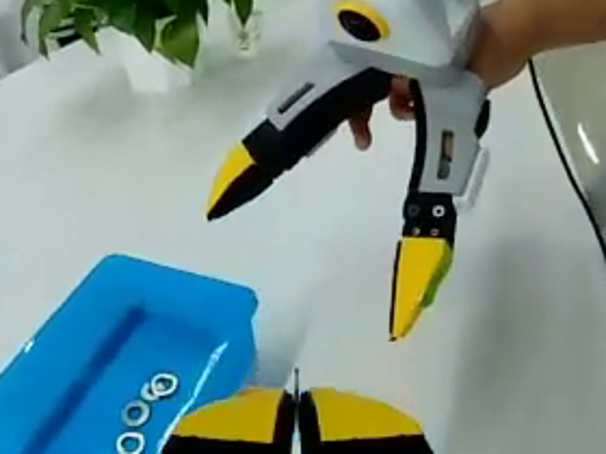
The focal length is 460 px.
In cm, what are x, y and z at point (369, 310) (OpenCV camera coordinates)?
(4.8, 6.2, 33.1)

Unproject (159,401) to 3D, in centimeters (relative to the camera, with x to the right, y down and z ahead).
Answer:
(-9.1, 11.4, 27.0)

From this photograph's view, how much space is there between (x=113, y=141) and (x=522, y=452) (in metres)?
0.578

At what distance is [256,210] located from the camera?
1.427 feet

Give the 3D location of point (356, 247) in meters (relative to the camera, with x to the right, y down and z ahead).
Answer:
(0.045, 0.018, 0.387)

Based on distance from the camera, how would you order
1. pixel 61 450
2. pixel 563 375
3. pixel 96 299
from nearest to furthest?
pixel 61 450, pixel 563 375, pixel 96 299

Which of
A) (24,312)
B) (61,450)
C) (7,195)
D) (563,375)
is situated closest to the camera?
(61,450)

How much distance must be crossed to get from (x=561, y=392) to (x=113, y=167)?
0.513 m

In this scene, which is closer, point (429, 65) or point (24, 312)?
point (429, 65)

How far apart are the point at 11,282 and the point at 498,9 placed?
44.4 cm

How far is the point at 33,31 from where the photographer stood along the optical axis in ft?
1.777

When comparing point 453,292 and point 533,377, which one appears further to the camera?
point 453,292

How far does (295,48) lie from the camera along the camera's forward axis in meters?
0.863

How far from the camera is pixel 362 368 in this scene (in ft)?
0.950

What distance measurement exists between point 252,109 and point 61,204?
0.974 feet

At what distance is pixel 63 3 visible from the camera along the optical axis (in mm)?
534

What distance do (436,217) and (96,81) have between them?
0.809m

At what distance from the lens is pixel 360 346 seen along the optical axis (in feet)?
1.001

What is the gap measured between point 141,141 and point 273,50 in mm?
397

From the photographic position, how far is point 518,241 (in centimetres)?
37.7

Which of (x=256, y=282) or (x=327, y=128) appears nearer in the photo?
(x=327, y=128)

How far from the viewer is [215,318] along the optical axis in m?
0.302

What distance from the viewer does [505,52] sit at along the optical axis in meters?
0.224
